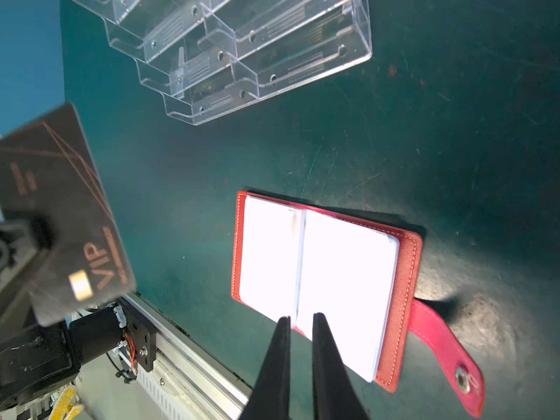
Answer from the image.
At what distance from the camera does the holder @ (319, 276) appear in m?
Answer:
0.19
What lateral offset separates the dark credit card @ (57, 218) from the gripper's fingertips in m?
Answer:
0.10 to the left
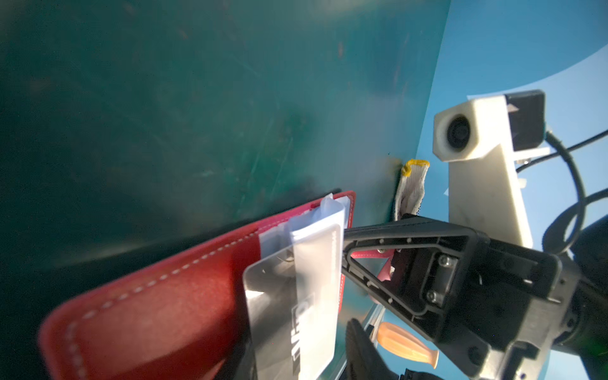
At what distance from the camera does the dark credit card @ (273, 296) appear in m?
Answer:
0.09
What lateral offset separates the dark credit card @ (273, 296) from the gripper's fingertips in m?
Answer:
0.01 to the left
